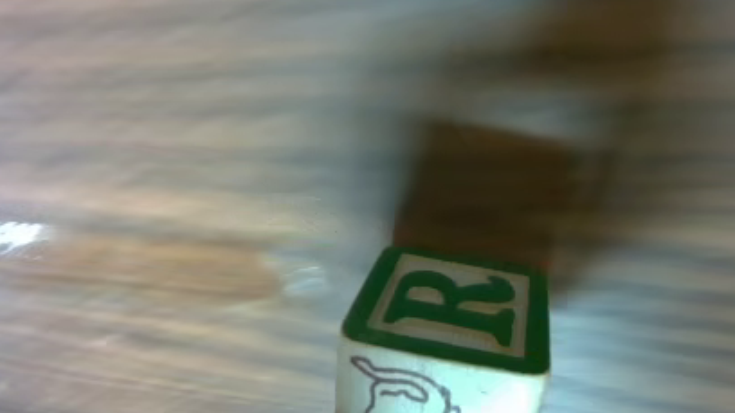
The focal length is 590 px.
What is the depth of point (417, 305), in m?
0.090
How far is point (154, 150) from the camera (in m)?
0.105
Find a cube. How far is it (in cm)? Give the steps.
Position in the image: (442, 368)
Edges: (340, 364), (540, 399)
Apparent size = √((540 - 340)² + (399 - 364)²) = 203 px
Actual size ≈ 2.8 cm
Distance from the camera = focal length × actual size / apparent size = 590 × 2.8 / 203 = 8.1 cm
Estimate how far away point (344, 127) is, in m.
0.096
